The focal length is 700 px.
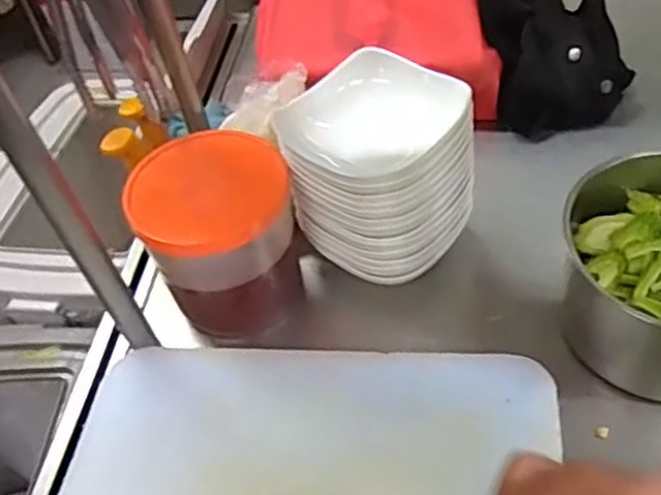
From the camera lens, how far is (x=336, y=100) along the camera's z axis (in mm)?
638

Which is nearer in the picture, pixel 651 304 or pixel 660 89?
pixel 651 304

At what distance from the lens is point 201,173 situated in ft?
1.971

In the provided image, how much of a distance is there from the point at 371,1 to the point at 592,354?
51.1 centimetres

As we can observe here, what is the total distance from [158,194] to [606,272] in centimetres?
39.9

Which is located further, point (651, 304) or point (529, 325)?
point (529, 325)

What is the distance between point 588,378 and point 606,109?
14.17 inches

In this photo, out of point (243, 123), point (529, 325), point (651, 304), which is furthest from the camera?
point (243, 123)

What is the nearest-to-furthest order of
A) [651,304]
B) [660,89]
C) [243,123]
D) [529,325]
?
[651,304] → [529,325] → [243,123] → [660,89]

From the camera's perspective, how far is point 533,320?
669 mm

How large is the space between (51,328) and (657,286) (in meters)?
0.781

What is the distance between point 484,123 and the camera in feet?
2.753

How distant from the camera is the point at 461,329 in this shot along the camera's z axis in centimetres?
69.2

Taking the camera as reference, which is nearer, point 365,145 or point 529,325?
point 365,145

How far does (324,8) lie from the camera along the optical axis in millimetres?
869

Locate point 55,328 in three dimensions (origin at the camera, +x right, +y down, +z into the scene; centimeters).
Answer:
(-37.2, 10.9, 99.6)

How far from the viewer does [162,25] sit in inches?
27.50

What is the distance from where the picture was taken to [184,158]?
59.9 centimetres

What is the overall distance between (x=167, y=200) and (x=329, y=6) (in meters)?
0.396

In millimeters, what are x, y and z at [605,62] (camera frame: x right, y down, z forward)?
(335, -226, 811)

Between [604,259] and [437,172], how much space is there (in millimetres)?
170

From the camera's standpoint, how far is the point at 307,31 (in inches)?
34.06

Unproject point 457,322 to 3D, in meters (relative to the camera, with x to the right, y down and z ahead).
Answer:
(0.128, 0.076, 0.694)
